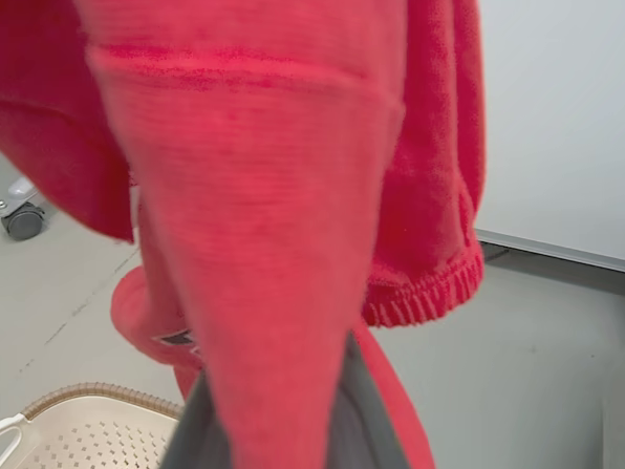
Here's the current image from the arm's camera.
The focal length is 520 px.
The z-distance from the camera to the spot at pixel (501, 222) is 73.6 cm.
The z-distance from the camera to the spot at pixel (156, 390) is 62.2 cm.
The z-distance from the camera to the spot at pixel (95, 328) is 69.2 cm.
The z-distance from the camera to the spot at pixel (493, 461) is 57.0 cm.
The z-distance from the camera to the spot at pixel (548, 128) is 63.2 cm.
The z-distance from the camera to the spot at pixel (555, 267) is 80.8 cm.
